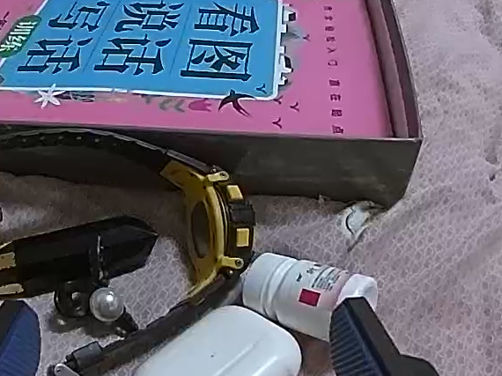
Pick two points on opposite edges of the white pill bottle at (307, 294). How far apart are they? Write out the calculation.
True size: about 2.6 cm
Opposite edges: (297, 333), (316, 263)
Size in pixels = sqrt((316 - 297)^2 + (333 - 263)^2) = 73 px
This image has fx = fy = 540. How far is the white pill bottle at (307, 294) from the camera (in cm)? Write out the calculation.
Distance from the camera = focal length * true size / size in pixels = 540 * 2.6 / 73 = 19.2 cm
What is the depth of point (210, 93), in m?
0.28
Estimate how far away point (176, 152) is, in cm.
21.9
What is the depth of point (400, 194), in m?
0.22
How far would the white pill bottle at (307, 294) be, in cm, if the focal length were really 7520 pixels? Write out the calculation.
Distance from the camera = focal length * true size / size in pixels = 7520 * 2.6 / 73 = 267.8 cm
